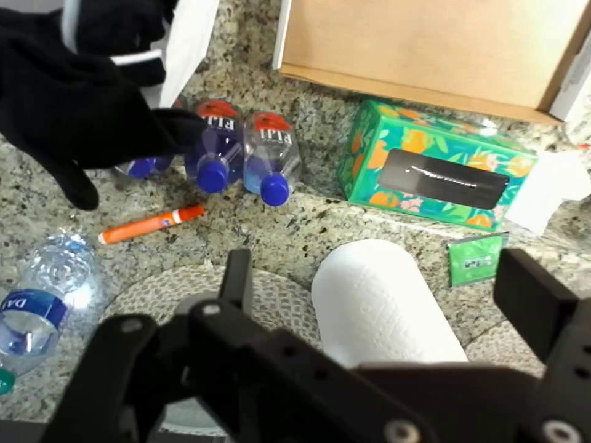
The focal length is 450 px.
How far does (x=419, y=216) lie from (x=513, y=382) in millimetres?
537

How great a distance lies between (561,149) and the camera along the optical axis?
686 millimetres

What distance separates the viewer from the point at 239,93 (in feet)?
1.95

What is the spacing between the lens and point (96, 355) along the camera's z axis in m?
0.10

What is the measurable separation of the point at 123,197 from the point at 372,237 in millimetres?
315

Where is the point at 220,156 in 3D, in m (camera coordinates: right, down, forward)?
(-0.081, -0.070, 0.485)

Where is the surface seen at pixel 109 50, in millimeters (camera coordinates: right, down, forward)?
(-102, -94, 247)

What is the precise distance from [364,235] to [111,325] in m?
0.51

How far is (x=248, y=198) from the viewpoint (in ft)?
1.80

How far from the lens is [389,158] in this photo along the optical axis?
22.19 inches

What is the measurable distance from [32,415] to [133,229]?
423 millimetres

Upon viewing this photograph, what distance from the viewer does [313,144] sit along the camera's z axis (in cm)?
64.4

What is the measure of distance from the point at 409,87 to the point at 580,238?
1.347 feet

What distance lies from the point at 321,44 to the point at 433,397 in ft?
1.78

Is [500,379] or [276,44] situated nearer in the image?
[500,379]

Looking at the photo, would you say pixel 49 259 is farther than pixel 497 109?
No

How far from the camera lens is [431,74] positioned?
600mm

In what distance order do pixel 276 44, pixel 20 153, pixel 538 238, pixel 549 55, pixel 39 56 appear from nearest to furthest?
pixel 39 56 < pixel 20 153 < pixel 276 44 < pixel 549 55 < pixel 538 238

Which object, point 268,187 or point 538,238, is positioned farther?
point 538,238

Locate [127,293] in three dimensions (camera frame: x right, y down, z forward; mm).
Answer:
(-226, 96, 603)

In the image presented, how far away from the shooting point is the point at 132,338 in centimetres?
10.1

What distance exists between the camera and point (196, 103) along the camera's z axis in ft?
1.94

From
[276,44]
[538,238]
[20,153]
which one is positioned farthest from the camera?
[538,238]
